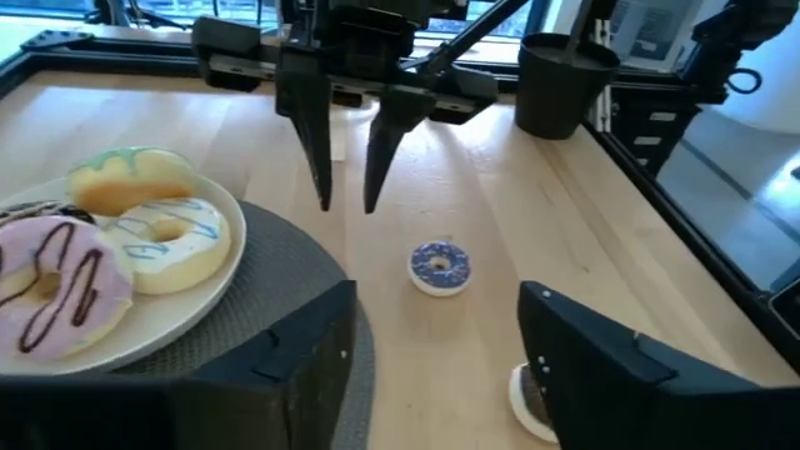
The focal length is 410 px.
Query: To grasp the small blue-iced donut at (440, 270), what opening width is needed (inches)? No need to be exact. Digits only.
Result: 2
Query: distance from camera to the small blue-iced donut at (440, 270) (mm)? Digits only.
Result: 310
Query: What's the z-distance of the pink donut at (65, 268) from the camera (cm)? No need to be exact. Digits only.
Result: 23
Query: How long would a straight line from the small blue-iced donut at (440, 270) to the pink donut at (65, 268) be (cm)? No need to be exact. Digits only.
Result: 24
